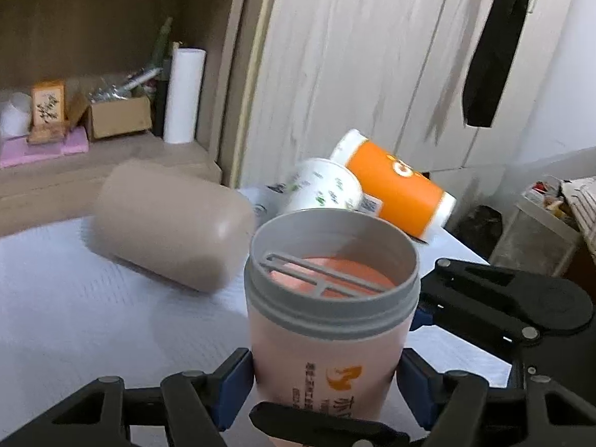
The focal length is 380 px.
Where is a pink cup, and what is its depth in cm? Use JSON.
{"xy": [301, 325], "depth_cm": 10.5}
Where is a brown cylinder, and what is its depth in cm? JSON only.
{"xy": [184, 228], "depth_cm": 23.4}
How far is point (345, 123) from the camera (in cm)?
70.5
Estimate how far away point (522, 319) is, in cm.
15.2
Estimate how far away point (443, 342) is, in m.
0.298
